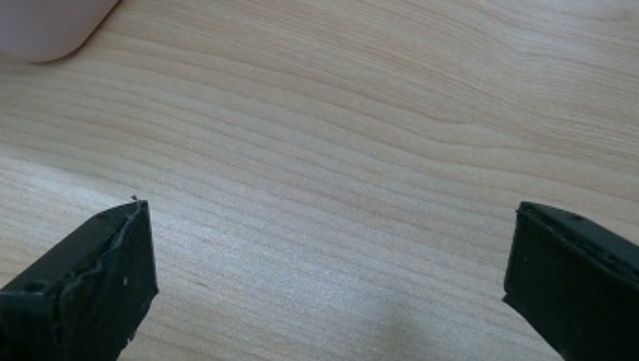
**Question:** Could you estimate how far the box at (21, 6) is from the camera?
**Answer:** approx. 5.3 inches

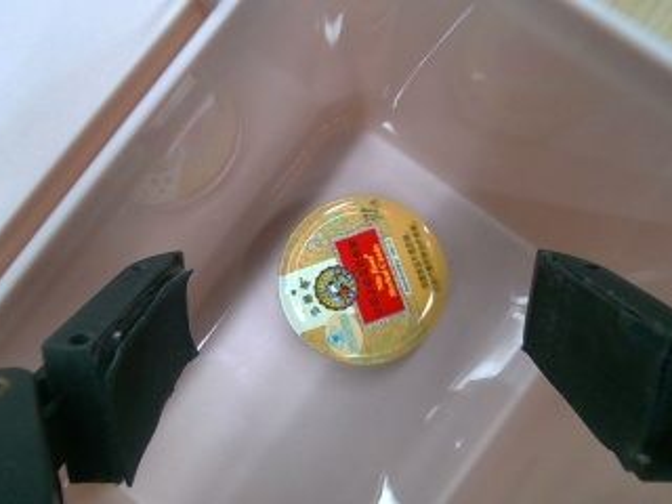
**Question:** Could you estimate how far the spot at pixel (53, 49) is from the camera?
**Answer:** approx. 8.8 inches

